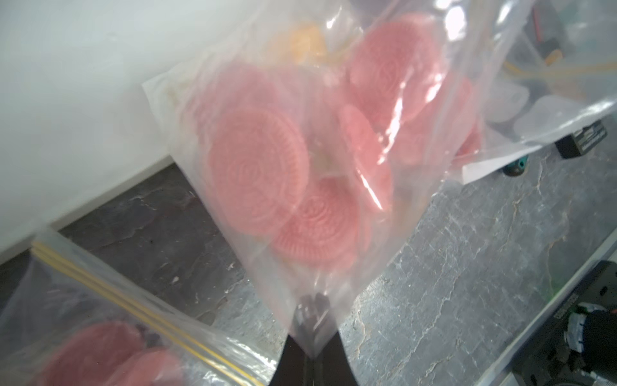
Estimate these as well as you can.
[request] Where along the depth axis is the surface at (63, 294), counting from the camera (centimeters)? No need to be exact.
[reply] The depth is 15 centimeters.
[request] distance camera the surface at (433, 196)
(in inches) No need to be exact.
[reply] Approximately 9 inches.
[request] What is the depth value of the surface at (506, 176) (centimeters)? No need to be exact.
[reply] Roughly 26 centimeters from the viewpoint.
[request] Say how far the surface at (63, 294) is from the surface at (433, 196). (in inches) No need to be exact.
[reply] Looks like 12 inches.
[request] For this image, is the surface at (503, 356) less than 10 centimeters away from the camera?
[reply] no
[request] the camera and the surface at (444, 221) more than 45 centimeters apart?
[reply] no
